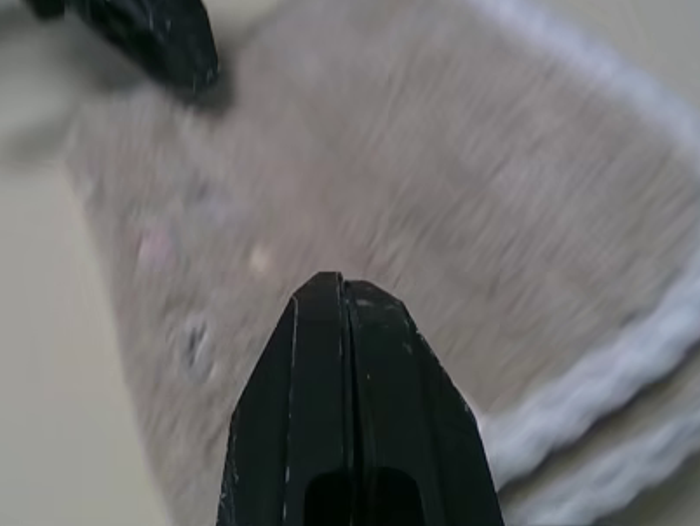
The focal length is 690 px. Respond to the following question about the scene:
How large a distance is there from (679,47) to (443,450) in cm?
21.6

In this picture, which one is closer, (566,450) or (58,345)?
(566,450)

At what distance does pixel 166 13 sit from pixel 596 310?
13.4cm

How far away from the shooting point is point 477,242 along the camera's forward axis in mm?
147

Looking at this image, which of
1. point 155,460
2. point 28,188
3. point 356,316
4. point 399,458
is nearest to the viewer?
point 399,458

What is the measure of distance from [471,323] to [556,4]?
173 millimetres

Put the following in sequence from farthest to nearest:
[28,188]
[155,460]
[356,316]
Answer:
[28,188]
[155,460]
[356,316]

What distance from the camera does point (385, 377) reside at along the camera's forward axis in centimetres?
9.0

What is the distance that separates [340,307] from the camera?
10.5 centimetres

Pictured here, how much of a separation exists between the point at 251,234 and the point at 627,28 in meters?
0.164

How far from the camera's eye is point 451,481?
0.248 feet

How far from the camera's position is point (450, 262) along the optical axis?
14.6cm

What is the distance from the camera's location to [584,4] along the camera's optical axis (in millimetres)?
262

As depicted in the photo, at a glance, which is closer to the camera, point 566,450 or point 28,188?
point 566,450

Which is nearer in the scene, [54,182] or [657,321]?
[657,321]

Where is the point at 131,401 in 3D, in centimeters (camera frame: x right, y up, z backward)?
(-4.8, -3.1, -14.7)

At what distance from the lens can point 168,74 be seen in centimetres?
19.0

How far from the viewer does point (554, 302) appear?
13.3 centimetres

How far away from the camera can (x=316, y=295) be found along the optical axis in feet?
0.354

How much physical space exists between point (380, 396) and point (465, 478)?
0.015 meters

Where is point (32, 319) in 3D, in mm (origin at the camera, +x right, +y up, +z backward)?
(-77, -14, -159)

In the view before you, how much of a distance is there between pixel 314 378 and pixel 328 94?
131 mm

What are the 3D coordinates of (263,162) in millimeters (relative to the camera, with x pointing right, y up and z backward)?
(-24, 28, -191)
